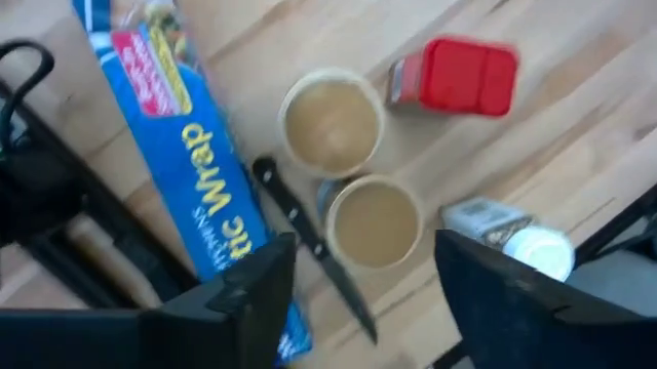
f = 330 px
- Which horizontal and vertical shift centers the end effector on the red tin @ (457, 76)? [mm]
- Move 72 mm to the right and 50 mm up to align with the red tin.
- distance from fingertips to the long blue plastic-wrap box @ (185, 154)? [mm]
- About 163 mm.
- How far is the white-lidded jar from the end effector fingertips? [mm]
- I'd put it at 161 mm.
- Is the black knife inside 330 mm of the manipulator's finger tips? Write 1 for yes and 0 for no.
- 1
